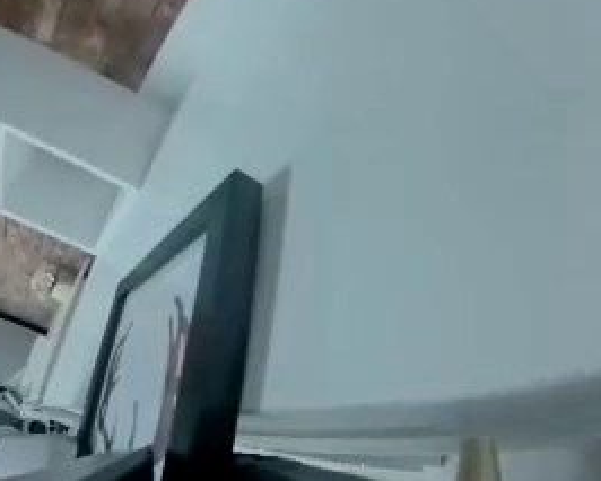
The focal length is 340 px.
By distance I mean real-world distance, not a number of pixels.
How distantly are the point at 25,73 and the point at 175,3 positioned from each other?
0.996ft

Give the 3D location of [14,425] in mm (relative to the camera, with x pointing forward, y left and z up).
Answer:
(186, 225, -153)

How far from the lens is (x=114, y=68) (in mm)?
639

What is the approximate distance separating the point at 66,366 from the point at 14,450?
35.8 cm

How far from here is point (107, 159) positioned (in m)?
0.49

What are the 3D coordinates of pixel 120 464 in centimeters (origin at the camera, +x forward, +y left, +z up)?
(7.6, 4.8, -6.5)

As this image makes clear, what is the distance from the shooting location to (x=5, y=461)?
122 mm

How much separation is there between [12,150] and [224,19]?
0.44 m

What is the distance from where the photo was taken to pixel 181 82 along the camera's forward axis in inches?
23.50

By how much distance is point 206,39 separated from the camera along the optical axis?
53.5 centimetres

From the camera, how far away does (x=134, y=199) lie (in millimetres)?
529

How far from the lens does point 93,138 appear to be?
48.7cm

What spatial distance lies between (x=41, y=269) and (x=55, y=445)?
1.48m

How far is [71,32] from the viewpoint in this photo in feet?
1.82

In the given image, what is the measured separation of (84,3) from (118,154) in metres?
0.35

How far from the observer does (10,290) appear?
1565 millimetres

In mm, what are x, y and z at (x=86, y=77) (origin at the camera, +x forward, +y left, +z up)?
(531, 377, 324)

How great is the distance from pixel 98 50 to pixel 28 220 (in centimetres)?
40.4
